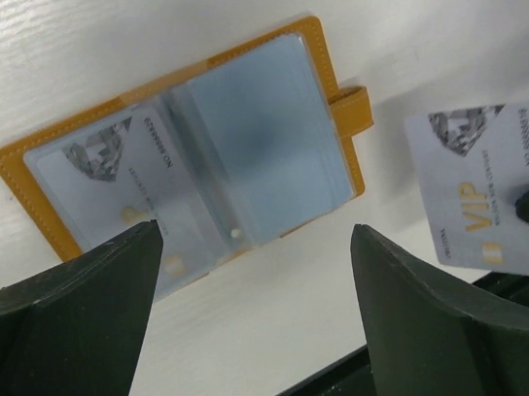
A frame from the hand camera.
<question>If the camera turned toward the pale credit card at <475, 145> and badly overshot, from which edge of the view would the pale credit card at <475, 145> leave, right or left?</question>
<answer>left</answer>
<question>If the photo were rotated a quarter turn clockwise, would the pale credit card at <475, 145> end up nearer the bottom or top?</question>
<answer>bottom</answer>
